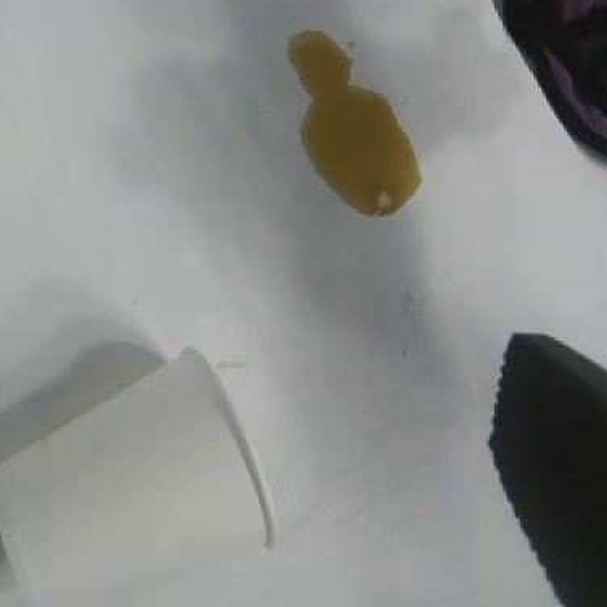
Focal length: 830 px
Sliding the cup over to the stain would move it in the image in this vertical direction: up.
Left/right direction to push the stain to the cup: left.
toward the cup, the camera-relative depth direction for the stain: closer
